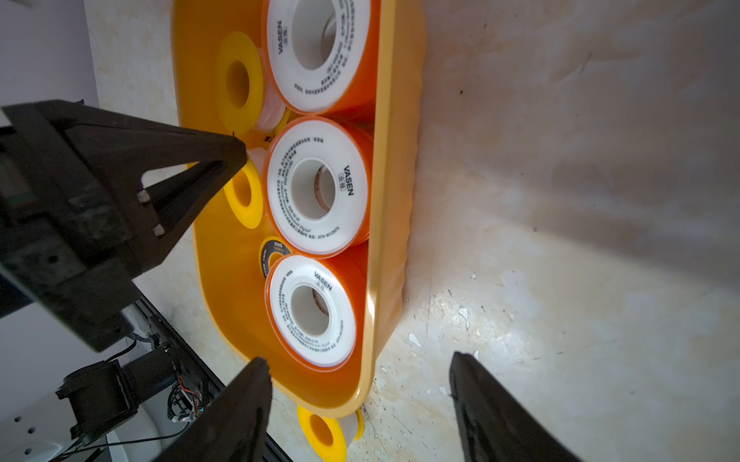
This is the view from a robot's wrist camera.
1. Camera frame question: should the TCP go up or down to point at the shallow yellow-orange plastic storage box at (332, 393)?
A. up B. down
B
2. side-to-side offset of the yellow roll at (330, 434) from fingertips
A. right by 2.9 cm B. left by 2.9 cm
B
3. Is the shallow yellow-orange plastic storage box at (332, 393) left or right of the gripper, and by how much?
left by 1.8 cm
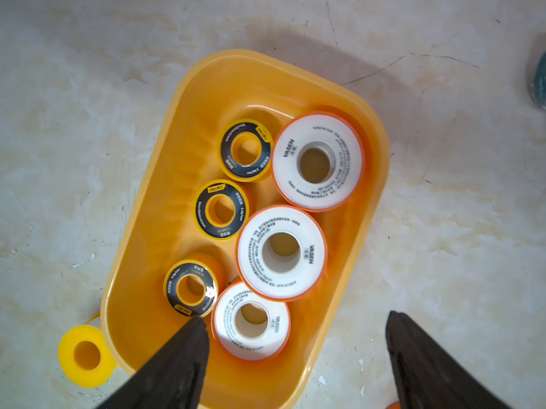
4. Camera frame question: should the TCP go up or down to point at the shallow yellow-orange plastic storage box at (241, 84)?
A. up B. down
A
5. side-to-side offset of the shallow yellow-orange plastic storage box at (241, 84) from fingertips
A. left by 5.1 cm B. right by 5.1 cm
A
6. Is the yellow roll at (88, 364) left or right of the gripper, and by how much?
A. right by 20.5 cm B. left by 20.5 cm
B
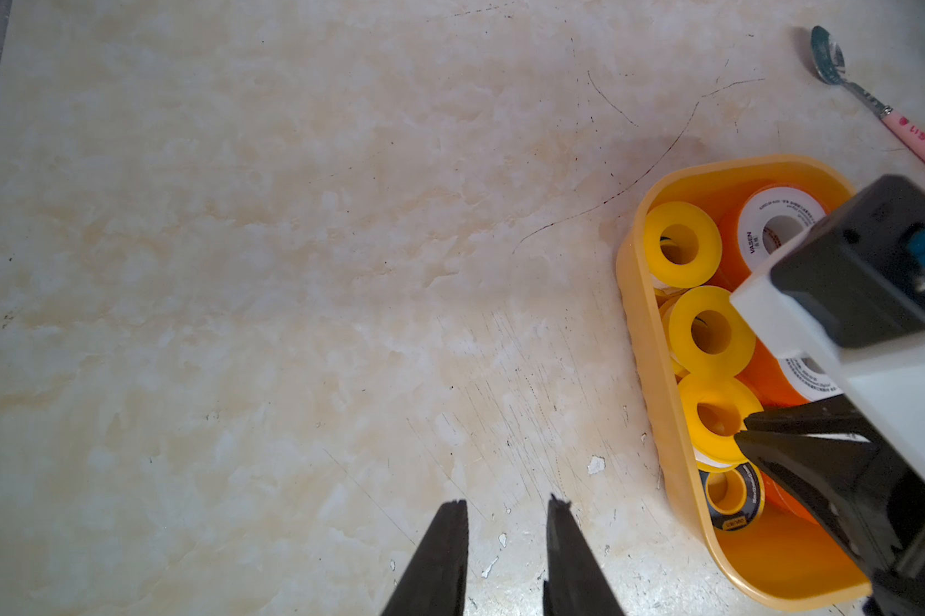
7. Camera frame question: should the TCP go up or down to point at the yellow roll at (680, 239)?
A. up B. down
A
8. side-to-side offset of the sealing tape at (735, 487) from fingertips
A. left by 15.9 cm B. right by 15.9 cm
B
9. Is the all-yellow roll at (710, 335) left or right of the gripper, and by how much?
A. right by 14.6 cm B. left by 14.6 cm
A
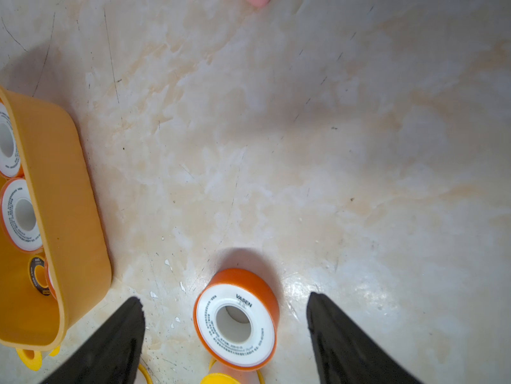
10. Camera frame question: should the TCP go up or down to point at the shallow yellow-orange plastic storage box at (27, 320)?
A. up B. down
B
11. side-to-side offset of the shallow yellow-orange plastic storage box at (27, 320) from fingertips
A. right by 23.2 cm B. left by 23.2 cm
B
